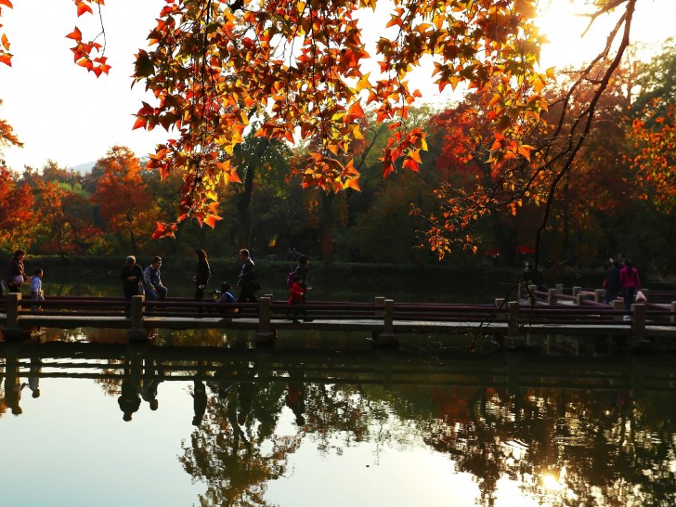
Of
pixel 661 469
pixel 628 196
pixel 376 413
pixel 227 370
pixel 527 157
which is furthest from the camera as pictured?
pixel 628 196

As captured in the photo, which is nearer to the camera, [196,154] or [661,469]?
[196,154]

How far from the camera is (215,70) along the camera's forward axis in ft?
21.4

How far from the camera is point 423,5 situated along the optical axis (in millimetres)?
6292

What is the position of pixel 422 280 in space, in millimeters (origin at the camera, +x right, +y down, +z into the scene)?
(5316, 1717, 45042)

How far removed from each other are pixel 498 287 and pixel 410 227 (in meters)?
6.68

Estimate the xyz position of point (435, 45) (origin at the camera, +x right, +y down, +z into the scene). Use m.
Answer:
(0.79, -1.71, 5.90)

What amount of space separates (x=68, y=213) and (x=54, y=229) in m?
5.91

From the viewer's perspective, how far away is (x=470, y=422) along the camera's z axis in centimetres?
1195

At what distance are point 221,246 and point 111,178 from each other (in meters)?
9.98

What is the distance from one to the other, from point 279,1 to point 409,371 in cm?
1074

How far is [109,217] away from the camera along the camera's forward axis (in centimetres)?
5214

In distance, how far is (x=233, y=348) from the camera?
18.6 m

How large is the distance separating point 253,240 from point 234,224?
6510 mm

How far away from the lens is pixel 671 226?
125ft

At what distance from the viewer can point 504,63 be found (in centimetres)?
578

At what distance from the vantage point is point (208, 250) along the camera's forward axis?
184ft

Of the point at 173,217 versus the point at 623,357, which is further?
the point at 173,217

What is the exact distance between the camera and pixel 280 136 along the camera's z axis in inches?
264

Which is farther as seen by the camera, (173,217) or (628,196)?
(173,217)

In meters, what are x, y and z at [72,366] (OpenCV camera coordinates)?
(-5.93, 2.52, 15.94)

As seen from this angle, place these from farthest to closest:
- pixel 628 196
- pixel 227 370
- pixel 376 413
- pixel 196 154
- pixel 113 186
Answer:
1. pixel 113 186
2. pixel 628 196
3. pixel 227 370
4. pixel 376 413
5. pixel 196 154

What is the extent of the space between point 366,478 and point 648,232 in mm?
33701
